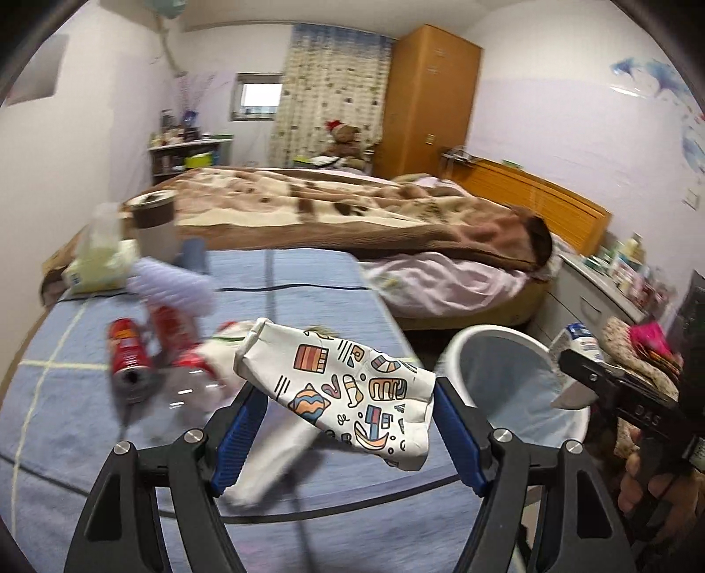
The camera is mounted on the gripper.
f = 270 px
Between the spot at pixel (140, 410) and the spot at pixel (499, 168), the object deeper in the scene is the spot at pixel (499, 168).
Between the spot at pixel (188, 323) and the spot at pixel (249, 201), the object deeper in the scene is the spot at pixel (249, 201).
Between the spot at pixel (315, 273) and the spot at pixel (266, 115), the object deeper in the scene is the spot at pixel (266, 115).
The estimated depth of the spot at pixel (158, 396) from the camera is 20.8 centimetres.
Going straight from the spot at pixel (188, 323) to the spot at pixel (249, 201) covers 80.4 centimetres.
